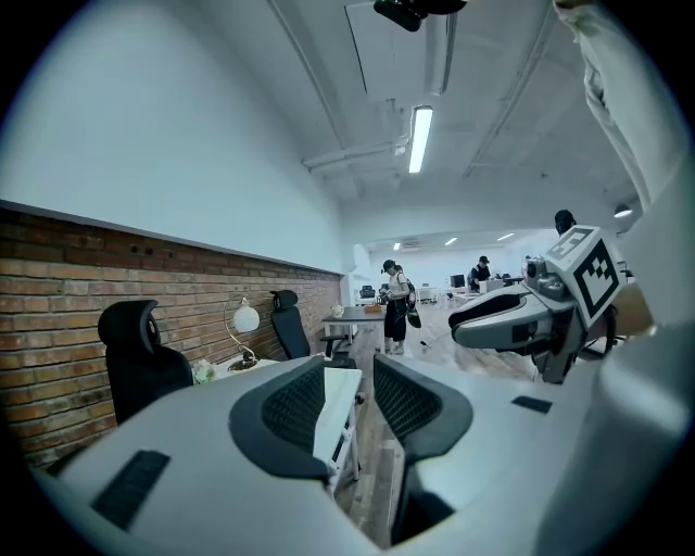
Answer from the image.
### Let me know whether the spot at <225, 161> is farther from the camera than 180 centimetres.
no

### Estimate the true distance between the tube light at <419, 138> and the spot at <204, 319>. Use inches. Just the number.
103.0

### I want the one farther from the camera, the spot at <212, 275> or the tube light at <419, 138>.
tube light at <419, 138>

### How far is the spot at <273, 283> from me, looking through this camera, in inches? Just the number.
54.8

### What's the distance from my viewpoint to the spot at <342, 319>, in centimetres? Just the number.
201.8

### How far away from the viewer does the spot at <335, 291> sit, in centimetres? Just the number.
303.4

